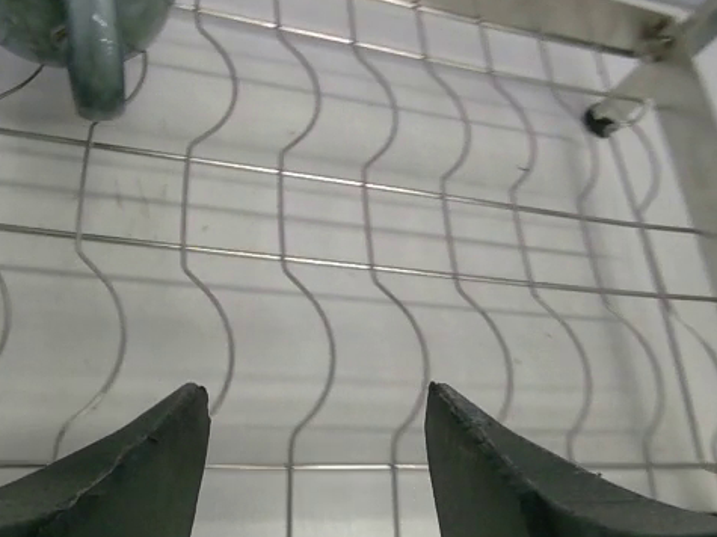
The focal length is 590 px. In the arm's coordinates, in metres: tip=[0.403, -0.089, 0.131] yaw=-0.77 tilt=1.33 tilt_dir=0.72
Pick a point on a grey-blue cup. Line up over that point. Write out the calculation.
Grey-blue cup: at (74, 12)
Where the gripper would land: (241, 476)
Error right in the image ≈ -0.079 m
Error up in the image ≈ 0.112 m
Image right, in the arm's axes = (cos(yaw), sin(yaw)) = (cos(-0.77), sin(-0.77)) = (0.718, -0.696)
Image up, in the arm's axes = (-sin(yaw), cos(yaw)) = (0.696, 0.718)
Move = error right × image right + error up × image up = -0.079 × (0.718, -0.696) + 0.112 × (0.696, 0.718) = (0.021, 0.135) m
New position = tip + move = (0.403, -0.089) + (0.021, 0.135) = (0.424, 0.046) m
Distance to move = √(0.021² + 0.135²) = 0.137 m
Lined up to begin with (within 0.02 m)? 0.137 ≥ 0.02, so no
